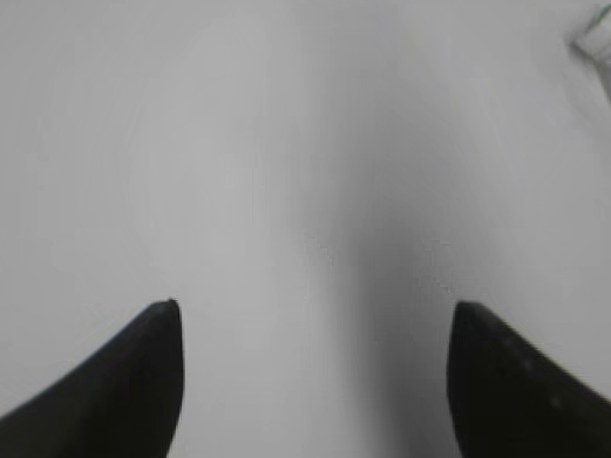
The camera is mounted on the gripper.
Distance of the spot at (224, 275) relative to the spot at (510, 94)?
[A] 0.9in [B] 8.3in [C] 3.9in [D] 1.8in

[B] 8.3in

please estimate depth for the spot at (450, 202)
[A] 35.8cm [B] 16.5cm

[A] 35.8cm

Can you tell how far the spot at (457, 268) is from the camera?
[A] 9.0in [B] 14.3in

[B] 14.3in

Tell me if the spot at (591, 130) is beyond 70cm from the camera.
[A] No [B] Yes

[A] No

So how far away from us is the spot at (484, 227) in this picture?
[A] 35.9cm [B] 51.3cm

[A] 35.9cm

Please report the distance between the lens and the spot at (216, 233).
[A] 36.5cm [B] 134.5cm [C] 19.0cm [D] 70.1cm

[A] 36.5cm

